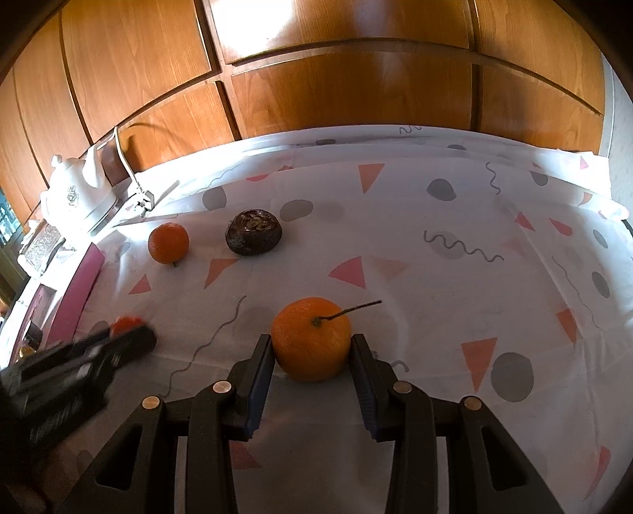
Looking at this image, is the dark round fruit near [253, 233] too wide for a gripper whose fingers open to 8.2 centimetres?
Answer: no
In the camera view, which way is the dark round fruit near [253, 233] from the patterned cloth near [493, 250]: left or right?
Answer: left
